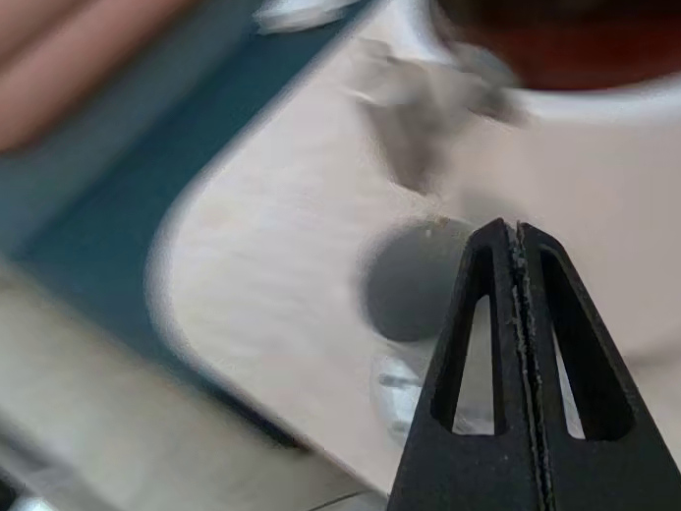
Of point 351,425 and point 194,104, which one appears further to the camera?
point 194,104

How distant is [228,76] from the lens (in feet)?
4.420

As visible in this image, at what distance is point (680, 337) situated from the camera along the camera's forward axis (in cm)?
39.3

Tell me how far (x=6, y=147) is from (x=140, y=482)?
28.18 inches

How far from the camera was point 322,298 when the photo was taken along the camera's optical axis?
521 millimetres

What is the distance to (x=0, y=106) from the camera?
108.2 cm

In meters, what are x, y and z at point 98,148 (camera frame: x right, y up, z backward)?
(-0.443, 0.199, -1.278)

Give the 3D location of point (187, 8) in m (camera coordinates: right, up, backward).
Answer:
(-0.272, 0.451, -1.223)

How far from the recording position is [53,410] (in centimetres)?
160.5

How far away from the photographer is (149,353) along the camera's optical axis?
985mm

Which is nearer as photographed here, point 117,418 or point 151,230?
point 151,230

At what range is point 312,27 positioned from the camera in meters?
1.329

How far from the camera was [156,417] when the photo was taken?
1501 millimetres

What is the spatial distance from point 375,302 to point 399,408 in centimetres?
10.0

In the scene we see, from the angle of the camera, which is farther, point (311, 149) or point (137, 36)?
point (137, 36)

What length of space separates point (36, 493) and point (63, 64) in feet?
2.507

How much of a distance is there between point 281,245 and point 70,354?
4.256 feet

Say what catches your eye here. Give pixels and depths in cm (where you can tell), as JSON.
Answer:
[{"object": "tap", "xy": [420, 112]}, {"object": "cup", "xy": [411, 280], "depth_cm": 30.8}]
